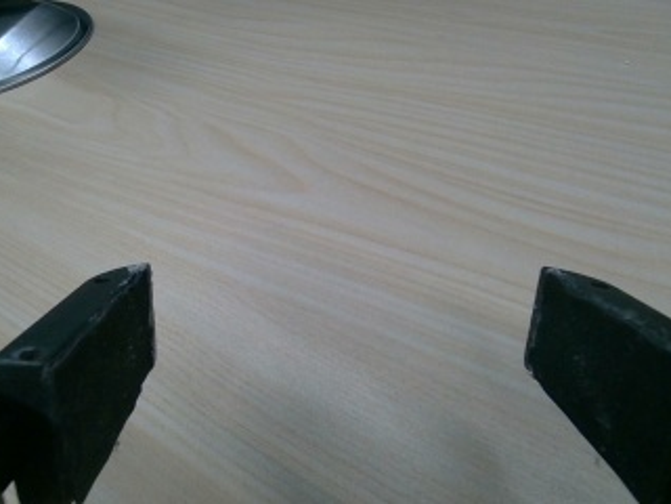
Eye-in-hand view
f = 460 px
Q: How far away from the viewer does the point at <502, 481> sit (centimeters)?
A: Roughly 11.2 centimeters from the viewpoint.
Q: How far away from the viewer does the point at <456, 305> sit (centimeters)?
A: Roughly 14.6 centimeters from the viewpoint.
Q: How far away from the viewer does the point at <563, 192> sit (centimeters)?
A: Roughly 17.9 centimeters from the viewpoint.
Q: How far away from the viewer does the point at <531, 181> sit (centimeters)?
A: Roughly 18.3 centimeters from the viewpoint.
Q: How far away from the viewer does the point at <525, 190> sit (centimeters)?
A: Roughly 18.0 centimeters from the viewpoint.
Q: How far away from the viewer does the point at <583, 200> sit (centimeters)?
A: Roughly 17.6 centimeters from the viewpoint.
